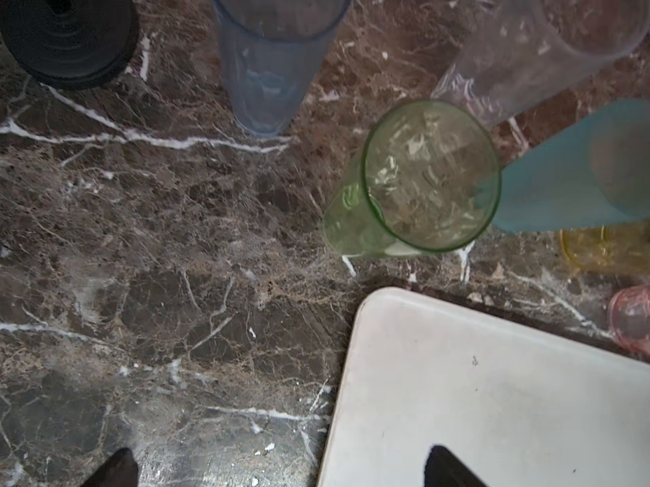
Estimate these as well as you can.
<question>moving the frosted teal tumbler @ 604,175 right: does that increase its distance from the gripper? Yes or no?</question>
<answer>Yes</answer>
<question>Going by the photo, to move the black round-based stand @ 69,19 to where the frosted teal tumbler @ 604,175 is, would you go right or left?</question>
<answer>Right</answer>
